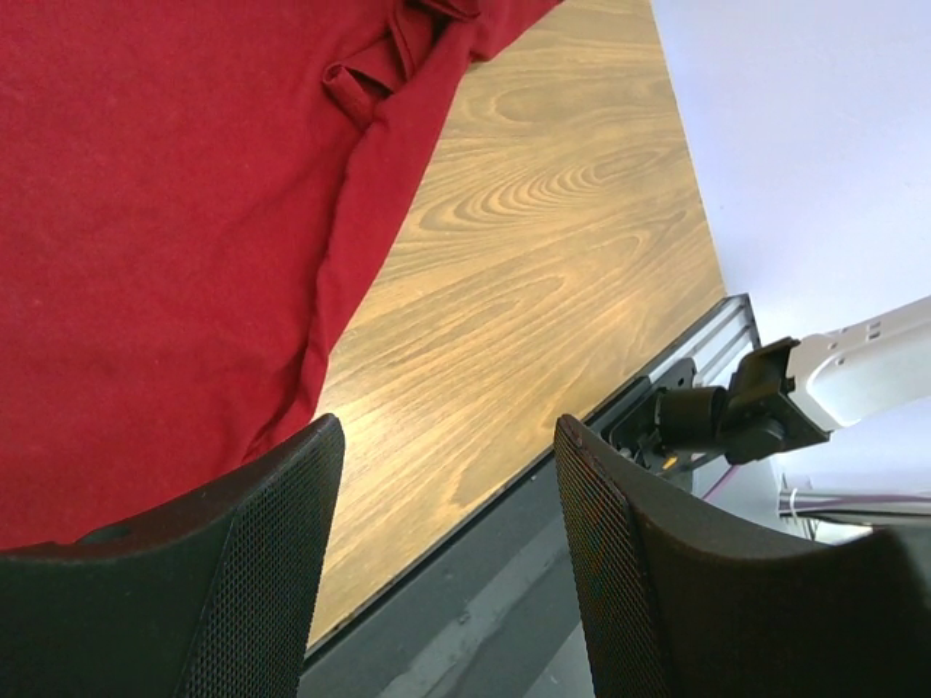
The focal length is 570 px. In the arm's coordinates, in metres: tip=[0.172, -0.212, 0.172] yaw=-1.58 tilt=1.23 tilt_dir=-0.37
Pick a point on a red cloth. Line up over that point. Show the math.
Red cloth: at (214, 159)
Going straight down, the gripper lands at: (215, 447)
Offset right in the picture ≈ -0.013 m
Offset up in the picture ≈ 0.138 m
Picture right, in the arm's axes = (cos(yaw), sin(yaw)) = (cos(-1.58), sin(-1.58)) = (-0.009, -1.000)
Picture up, in the arm's axes = (-sin(yaw), cos(yaw)) = (1.000, -0.009)
Move = offset right * picture right + offset up * picture up = -0.013 * (-0.009, -1.000) + 0.138 * (1.000, -0.009) = (0.138, 0.012) m
New position = tip + move = (0.172, -0.212) + (0.138, 0.012) = (0.310, -0.200) m
Length of the move = sqrt(0.138^2 + 0.012^2) = 0.139 m
Lined up to begin with (within 0.02 m)? 0.139 >= 0.02, so no
